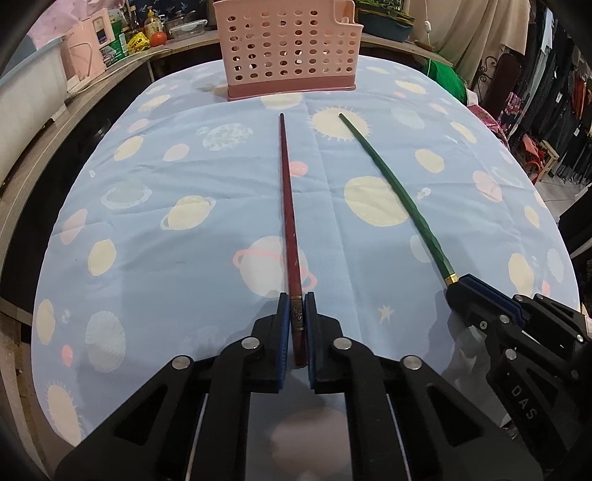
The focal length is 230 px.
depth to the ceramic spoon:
Can't see any ceramic spoon
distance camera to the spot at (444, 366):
10 centimetres
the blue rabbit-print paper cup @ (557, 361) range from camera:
No blue rabbit-print paper cup in this image
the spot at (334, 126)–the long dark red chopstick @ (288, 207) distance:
12 centimetres
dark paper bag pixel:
Not in the image
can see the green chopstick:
Yes
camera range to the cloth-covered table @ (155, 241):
15 centimetres
